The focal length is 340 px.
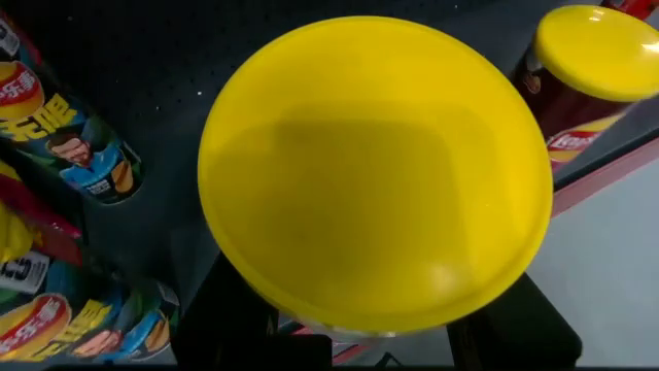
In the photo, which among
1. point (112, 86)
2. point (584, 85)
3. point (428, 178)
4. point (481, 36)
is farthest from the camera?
point (481, 36)

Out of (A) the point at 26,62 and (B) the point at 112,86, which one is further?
(B) the point at 112,86

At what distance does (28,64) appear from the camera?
0.241 m

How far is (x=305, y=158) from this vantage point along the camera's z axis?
64 millimetres

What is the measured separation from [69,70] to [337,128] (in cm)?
39.8

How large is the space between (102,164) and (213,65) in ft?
0.539

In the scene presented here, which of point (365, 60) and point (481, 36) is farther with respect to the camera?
point (481, 36)

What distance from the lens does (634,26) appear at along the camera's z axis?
0.605 ft

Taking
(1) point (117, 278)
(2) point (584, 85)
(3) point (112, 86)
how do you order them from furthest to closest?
(3) point (112, 86)
(1) point (117, 278)
(2) point (584, 85)

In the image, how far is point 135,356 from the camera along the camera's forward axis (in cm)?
26.2

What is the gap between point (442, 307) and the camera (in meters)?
0.056

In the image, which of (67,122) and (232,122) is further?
(67,122)

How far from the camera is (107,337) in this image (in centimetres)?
21.9

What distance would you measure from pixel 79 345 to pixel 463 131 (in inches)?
9.83

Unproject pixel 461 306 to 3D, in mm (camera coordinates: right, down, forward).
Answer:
(22, 19, 56)

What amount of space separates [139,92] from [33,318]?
29.3 cm

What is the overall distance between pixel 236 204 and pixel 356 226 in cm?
2.2

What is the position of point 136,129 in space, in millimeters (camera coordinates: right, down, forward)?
(-236, -75, 409)

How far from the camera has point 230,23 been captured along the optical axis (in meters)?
0.370

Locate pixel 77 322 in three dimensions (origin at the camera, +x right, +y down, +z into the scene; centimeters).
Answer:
(-13.9, 7.2, 18.5)

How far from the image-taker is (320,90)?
69 mm

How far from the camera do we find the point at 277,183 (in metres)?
0.062

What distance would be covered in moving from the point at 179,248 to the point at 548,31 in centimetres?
34.7
